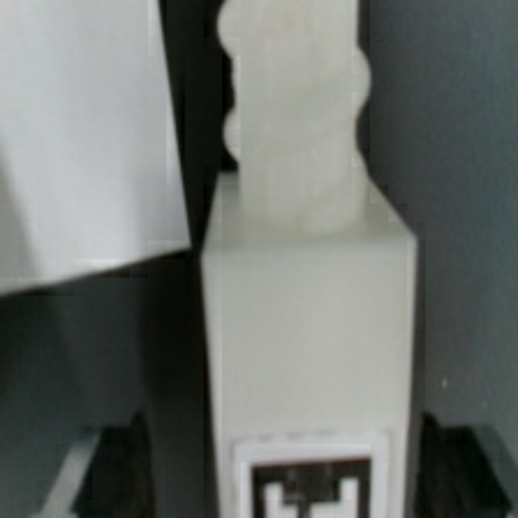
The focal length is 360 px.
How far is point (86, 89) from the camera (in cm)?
7.7
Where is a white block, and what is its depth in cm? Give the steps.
Position in the image: (308, 336)
Opposite edges: (209, 348), (410, 348)
Size in pixels = 410 - 209 = 201 px
Physical size: about 3.1 cm
Distance = focal length * physical size / size in pixels = 360 * 3.1 / 201 = 5.6 cm
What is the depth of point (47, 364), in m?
0.089
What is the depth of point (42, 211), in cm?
8.2
